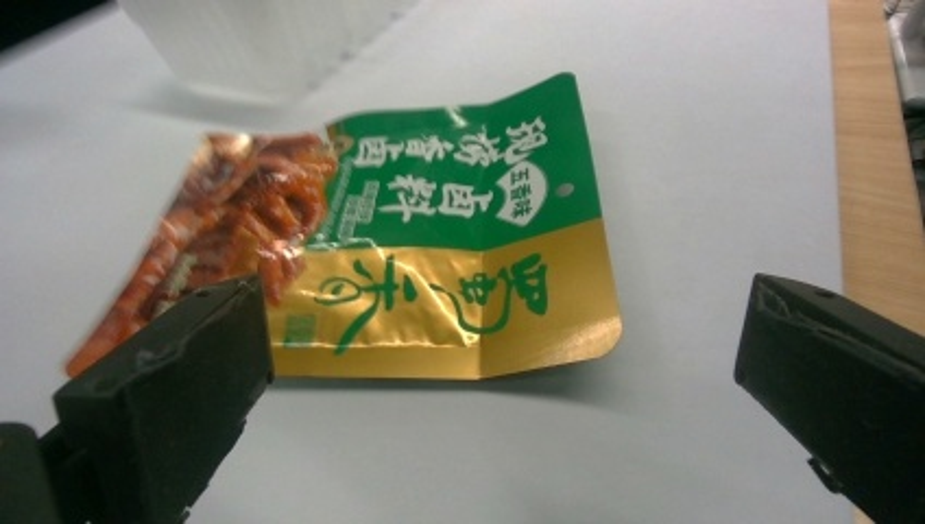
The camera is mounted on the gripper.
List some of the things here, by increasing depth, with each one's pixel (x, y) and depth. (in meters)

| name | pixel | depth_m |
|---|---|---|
| green gold seasoning packet | [470, 241] | 0.214 |
| white plastic container | [265, 51] | 0.306 |

